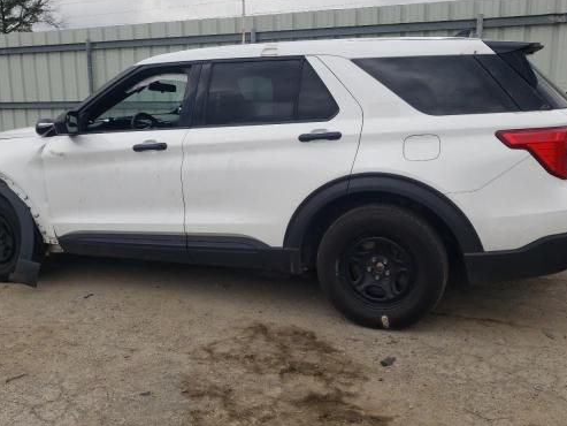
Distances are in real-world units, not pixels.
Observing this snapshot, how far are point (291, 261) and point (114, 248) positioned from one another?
4.67 ft

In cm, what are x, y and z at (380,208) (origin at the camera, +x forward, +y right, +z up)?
(378, 60, 3)

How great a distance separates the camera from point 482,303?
14.7 ft

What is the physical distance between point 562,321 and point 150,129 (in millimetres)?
3166

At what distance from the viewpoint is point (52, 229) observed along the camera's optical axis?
4712 mm

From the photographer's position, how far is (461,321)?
415 cm

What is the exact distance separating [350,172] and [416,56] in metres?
0.84

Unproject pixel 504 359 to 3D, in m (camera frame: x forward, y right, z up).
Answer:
(3.56, 1.29, -0.86)

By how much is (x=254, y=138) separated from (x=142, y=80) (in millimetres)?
1113

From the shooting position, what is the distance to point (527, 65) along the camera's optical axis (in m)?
3.76

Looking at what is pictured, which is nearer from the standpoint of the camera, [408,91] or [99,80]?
[408,91]

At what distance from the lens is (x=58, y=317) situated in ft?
14.1

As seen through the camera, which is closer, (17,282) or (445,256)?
(445,256)

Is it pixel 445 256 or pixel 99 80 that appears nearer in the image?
pixel 445 256

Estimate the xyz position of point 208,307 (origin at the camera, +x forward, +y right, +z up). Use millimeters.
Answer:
(4446, -551, -699)

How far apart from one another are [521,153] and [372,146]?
867mm

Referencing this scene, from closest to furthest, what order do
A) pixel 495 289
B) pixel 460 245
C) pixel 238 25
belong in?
1. pixel 460 245
2. pixel 495 289
3. pixel 238 25

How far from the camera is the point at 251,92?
4168 mm

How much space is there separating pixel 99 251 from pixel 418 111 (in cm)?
258

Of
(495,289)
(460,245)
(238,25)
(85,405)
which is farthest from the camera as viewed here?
(238,25)

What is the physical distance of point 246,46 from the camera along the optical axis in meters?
4.25

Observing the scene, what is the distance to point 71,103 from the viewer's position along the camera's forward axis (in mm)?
11758

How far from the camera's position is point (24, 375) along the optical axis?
3.40 meters
